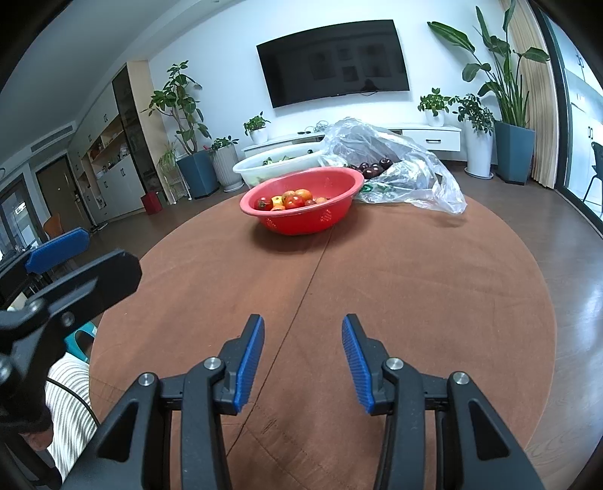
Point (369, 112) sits 1.79m from the camera.
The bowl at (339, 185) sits 0.38m from the camera.
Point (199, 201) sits 2.44m from the camera.
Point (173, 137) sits 2.32m from the camera.
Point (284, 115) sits 2.01m from the camera.
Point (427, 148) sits 1.55m from the camera.
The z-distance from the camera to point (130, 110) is 1.99m.
